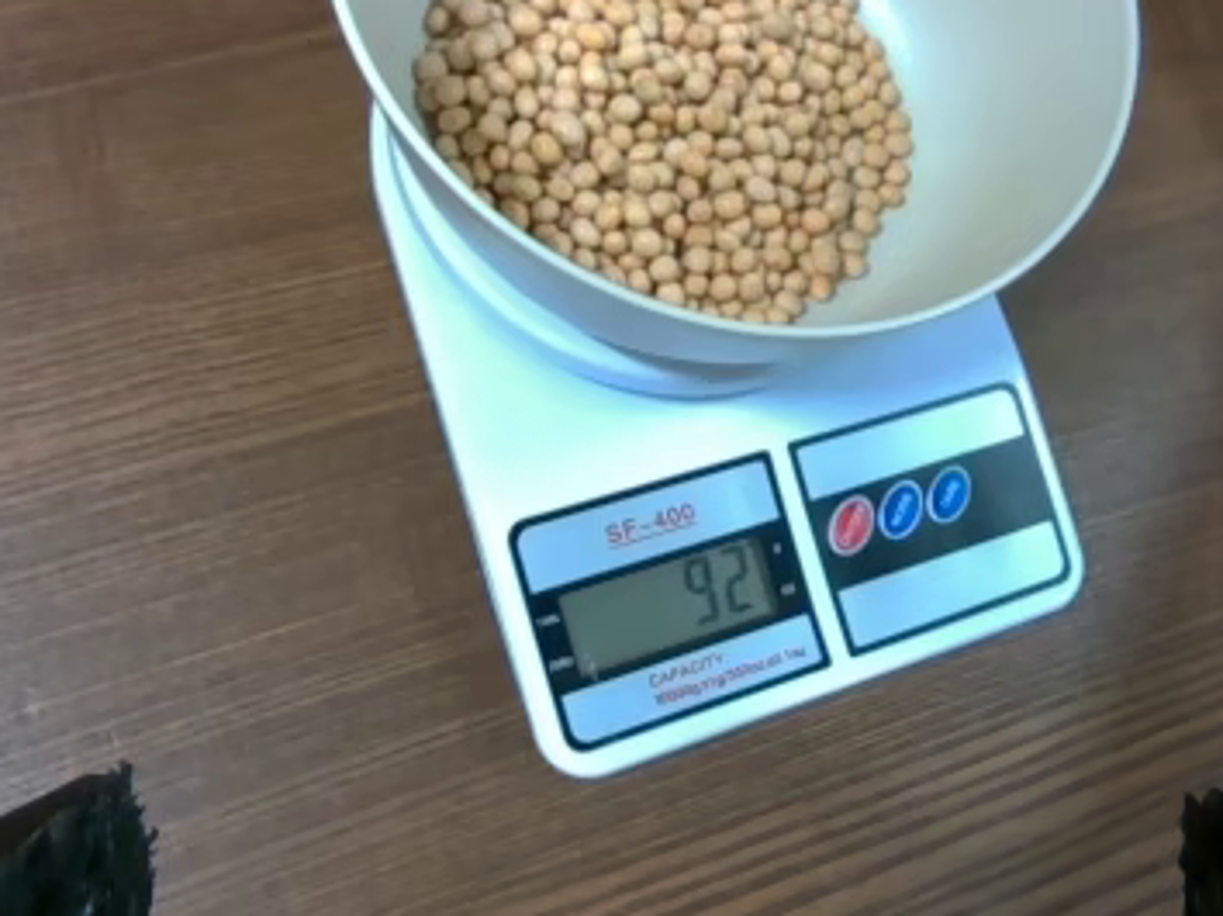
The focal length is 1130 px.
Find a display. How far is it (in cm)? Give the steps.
Position in the image: (703, 596)
Edge pixels: (570, 640), (765, 570)
Apparent size = √((765 − 570)² + (640 − 570)²) = 207 px
Physical size ≈ 5.0 cm
Depth = focal length × physical size ÷ apparent size = 1130 × 5.0 ÷ 207 = 27.3 cm
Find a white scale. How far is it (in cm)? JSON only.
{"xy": [754, 544], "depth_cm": 27.5}
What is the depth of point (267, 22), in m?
0.301
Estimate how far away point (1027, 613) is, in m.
0.293
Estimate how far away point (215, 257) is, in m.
0.282
